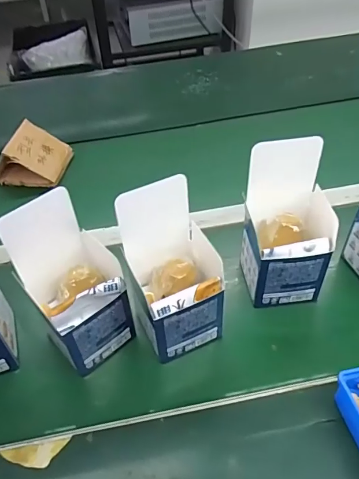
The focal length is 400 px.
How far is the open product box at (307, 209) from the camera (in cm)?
48.1
